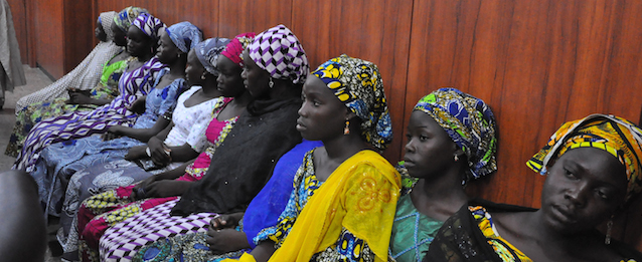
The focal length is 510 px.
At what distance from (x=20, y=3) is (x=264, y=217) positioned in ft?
39.3

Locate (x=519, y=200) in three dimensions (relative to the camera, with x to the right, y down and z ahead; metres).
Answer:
(0.81, 0.28, 2.08)

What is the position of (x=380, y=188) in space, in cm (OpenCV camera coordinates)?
(24, 23, 206)

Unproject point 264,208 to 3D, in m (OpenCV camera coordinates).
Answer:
(-0.28, 0.39, 2.55)

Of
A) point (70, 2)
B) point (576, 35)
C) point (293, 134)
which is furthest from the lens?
point (70, 2)

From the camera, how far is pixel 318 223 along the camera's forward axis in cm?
204

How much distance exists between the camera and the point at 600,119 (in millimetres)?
1600

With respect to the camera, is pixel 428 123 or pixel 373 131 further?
pixel 373 131

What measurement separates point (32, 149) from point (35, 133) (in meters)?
0.22

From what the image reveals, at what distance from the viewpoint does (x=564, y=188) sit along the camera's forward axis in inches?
58.1

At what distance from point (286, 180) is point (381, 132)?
21.9 inches

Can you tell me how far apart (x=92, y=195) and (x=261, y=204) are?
4.70ft

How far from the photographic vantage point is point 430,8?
247cm

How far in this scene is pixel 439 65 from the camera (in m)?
2.43

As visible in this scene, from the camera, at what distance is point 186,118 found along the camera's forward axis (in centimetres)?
369

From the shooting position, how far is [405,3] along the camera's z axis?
262 cm

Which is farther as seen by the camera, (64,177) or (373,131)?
(64,177)

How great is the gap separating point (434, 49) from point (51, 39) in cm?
883

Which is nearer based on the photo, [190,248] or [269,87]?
[190,248]

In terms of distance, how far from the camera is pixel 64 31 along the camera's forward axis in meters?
8.04

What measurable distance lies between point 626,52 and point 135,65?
4763 mm

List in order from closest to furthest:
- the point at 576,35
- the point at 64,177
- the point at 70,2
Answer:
the point at 576,35 → the point at 64,177 → the point at 70,2

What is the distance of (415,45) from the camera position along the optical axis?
2.57 meters
